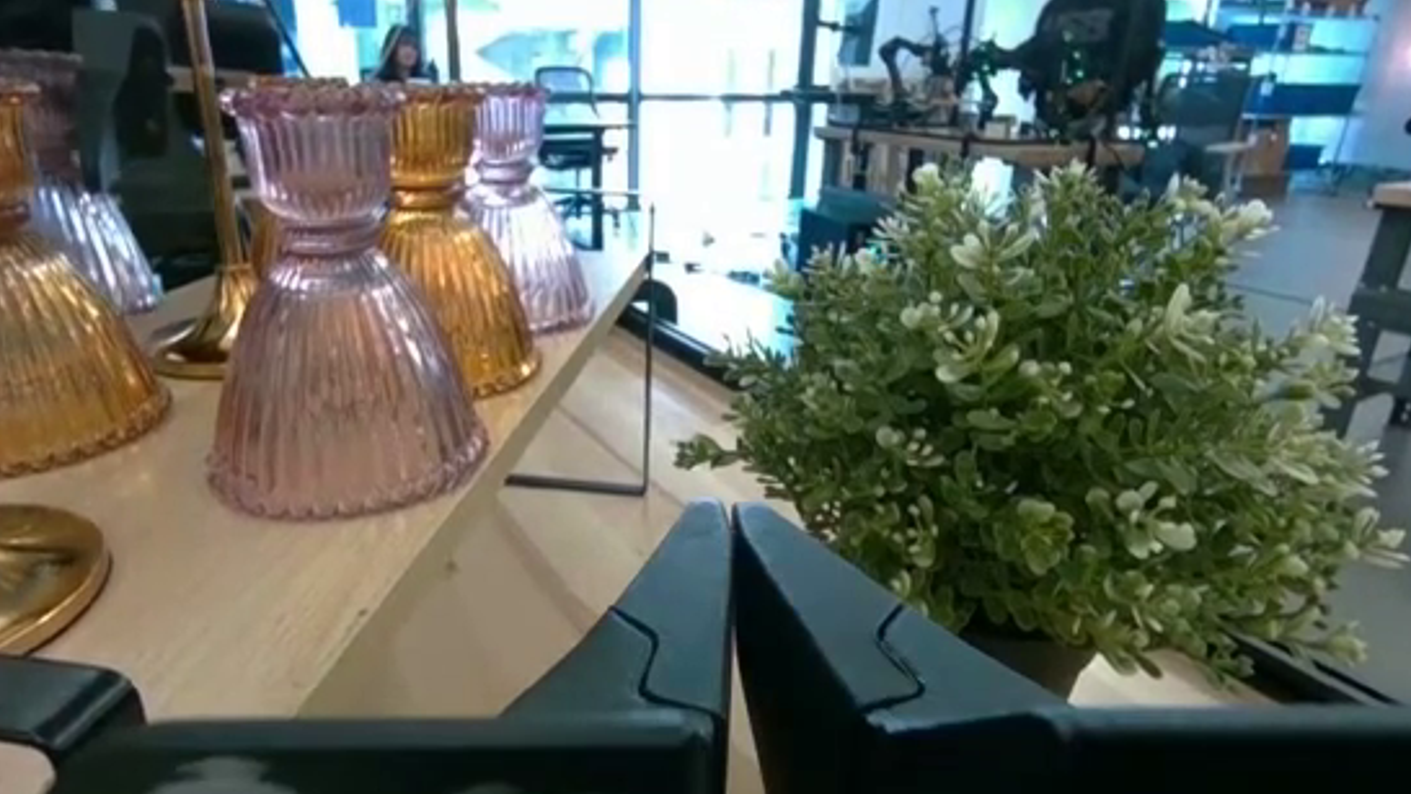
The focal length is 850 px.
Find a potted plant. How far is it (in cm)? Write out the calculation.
Location: (1034, 433)
Edges: (845, 257), (1345, 564)
Apparent size = √((1345 - 845)² + (564 - 257)²) = 587 px
Real size ≈ 15.5 cm
Distance = focal length × real size / apparent size = 850 × 15.5 / 587 = 22.4 cm
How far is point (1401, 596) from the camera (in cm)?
177.9
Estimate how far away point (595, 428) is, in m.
0.602
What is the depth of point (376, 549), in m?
0.178
